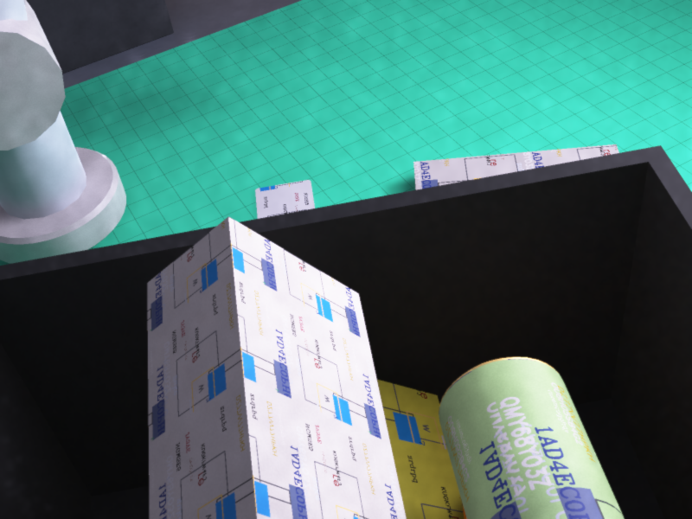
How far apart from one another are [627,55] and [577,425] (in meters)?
0.639

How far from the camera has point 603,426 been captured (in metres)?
0.627

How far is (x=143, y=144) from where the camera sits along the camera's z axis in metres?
0.935

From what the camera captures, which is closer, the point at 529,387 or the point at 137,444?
the point at 529,387

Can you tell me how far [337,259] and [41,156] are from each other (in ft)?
1.253

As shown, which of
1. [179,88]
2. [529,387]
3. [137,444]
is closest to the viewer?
[529,387]

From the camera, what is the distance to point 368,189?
2.763ft

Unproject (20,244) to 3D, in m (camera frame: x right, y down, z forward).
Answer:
(-0.289, -0.013, 0.794)

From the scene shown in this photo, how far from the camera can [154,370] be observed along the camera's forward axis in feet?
1.326

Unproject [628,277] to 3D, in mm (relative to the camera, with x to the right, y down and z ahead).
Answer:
(175, 11, 555)

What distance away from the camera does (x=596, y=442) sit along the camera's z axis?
2.030 ft

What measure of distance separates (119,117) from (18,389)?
0.505 metres

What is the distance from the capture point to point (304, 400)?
381 millimetres

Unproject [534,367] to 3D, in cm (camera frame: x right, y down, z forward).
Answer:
(9.2, 5.2, 43.6)

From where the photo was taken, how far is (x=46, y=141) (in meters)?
0.773

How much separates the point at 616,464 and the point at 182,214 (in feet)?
1.485

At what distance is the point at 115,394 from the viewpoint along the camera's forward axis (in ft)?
1.841

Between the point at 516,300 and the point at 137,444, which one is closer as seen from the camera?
the point at 516,300

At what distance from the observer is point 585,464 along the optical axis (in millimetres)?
392

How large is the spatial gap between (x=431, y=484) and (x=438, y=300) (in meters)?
0.109

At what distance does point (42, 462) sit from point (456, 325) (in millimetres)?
269

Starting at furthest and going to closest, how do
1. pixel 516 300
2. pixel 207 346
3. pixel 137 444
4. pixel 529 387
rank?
pixel 137 444 > pixel 516 300 > pixel 529 387 > pixel 207 346
